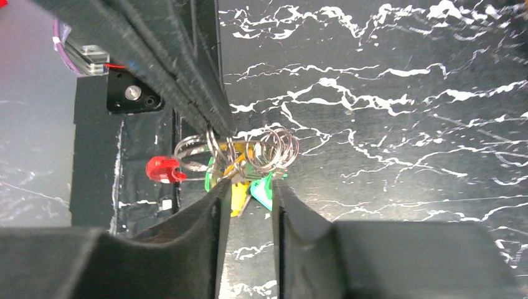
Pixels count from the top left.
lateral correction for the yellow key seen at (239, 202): left
